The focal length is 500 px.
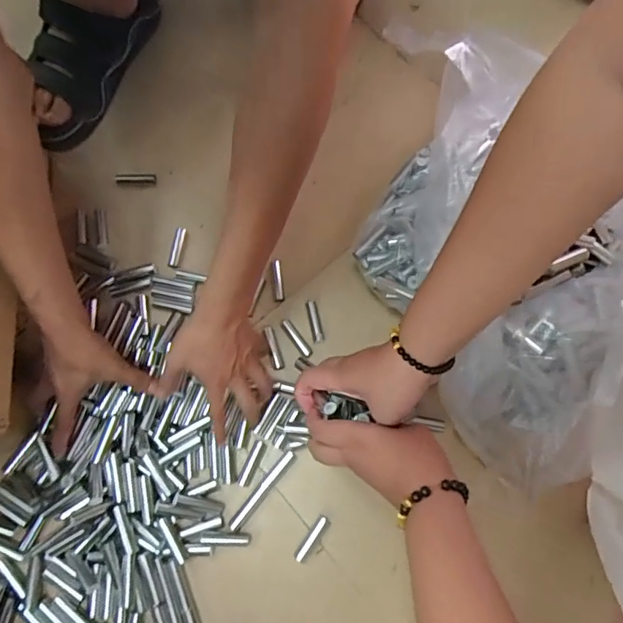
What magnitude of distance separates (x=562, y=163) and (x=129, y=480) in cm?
49.2

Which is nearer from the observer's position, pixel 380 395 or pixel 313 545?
pixel 380 395

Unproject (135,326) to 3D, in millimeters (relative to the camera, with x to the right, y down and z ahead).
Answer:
(-201, 17, 575)

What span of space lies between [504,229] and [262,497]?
370 mm

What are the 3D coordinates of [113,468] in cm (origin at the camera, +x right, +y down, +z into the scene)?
(-20.9, 16.6, 53.0)

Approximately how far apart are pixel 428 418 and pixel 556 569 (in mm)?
191

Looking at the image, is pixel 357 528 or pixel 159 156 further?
pixel 159 156

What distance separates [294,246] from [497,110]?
32.6cm

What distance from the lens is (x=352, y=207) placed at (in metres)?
0.71

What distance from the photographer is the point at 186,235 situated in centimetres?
62.0

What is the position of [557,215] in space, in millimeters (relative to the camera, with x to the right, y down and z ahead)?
(161, -63, 329)

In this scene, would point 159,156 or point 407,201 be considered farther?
point 159,156

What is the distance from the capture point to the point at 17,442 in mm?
537

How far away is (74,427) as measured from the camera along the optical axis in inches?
20.92

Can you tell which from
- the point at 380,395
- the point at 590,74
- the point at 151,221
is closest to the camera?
the point at 590,74

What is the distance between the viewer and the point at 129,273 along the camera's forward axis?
1.978 ft

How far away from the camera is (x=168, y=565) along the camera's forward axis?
519 mm

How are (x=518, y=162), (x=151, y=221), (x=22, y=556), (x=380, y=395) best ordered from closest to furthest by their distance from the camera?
(x=518, y=162) < (x=380, y=395) < (x=22, y=556) < (x=151, y=221)

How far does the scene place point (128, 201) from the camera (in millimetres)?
635

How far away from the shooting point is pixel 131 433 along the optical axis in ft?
1.80

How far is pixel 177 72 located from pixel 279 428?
1.639 ft

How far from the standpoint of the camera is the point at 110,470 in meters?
0.53

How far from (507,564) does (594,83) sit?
463 mm
